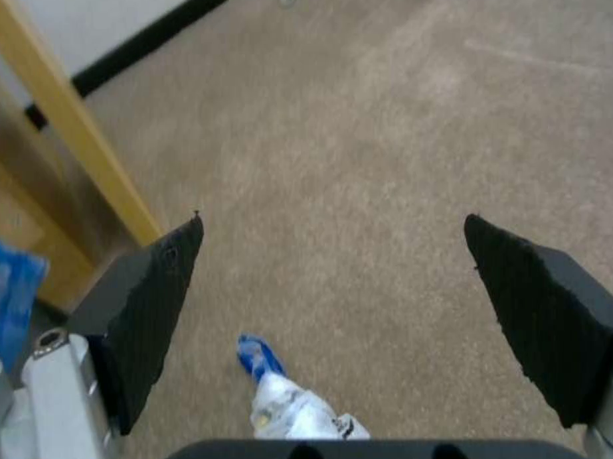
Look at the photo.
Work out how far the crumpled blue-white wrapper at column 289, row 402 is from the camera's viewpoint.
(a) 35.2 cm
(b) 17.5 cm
a
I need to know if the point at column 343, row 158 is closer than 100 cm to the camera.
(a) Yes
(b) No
a
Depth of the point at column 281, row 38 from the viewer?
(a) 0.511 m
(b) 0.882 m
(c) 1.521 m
b
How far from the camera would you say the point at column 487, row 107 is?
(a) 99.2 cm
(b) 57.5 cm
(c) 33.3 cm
b
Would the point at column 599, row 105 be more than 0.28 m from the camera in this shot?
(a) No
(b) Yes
b
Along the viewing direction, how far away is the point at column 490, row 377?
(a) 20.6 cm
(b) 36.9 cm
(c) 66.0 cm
b
